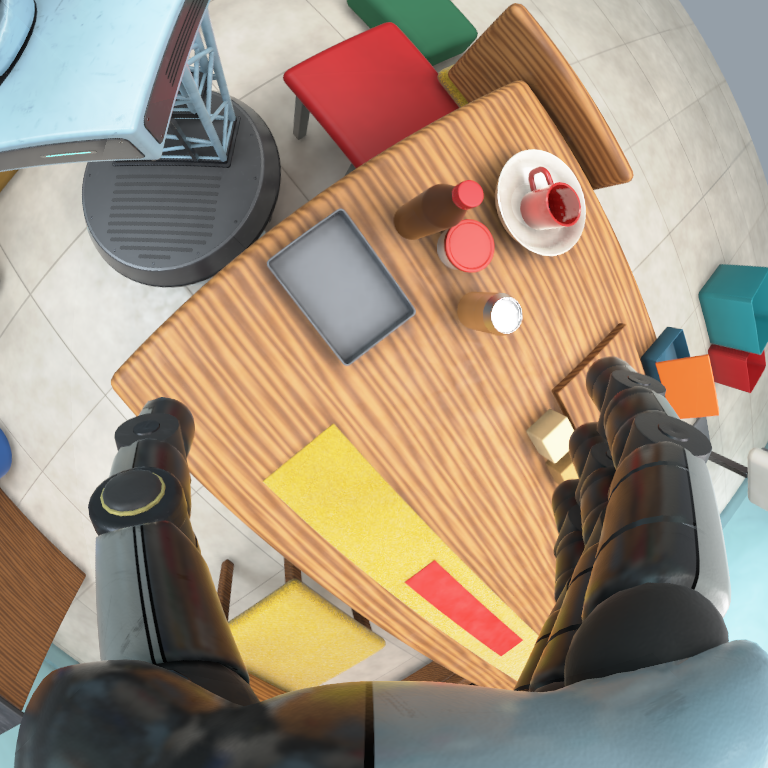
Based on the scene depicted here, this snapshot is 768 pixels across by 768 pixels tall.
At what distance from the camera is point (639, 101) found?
4.631ft

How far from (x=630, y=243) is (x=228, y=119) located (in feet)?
5.748

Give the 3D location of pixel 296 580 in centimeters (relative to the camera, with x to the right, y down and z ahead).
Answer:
(-25.3, 56.8, 103.6)

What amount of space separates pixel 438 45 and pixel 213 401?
1345 mm

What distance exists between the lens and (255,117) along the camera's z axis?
2.924 ft

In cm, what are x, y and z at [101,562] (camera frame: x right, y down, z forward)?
(-6.6, 4.2, 7.0)

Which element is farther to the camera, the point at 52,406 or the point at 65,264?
the point at 52,406

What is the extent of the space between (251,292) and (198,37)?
46.7 centimetres

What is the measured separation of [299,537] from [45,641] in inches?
51.15

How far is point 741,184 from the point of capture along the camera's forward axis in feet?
5.659

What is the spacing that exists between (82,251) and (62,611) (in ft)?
4.591

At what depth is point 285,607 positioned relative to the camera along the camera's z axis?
3.346ft

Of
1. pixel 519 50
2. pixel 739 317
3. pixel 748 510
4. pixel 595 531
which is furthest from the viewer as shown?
pixel 748 510

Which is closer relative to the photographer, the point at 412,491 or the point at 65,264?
the point at 412,491

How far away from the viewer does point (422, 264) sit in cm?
62.3

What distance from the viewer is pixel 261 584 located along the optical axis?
1.520 m

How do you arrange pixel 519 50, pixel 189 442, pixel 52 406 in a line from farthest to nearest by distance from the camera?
pixel 52 406 → pixel 519 50 → pixel 189 442

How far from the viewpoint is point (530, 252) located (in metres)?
0.663

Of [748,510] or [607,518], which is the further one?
[748,510]

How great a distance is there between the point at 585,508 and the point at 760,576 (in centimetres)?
355.4

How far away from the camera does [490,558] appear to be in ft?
2.662

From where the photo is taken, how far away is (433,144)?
577 mm

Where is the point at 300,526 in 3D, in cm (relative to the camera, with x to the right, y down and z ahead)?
(-15.2, 25.9, 68.0)
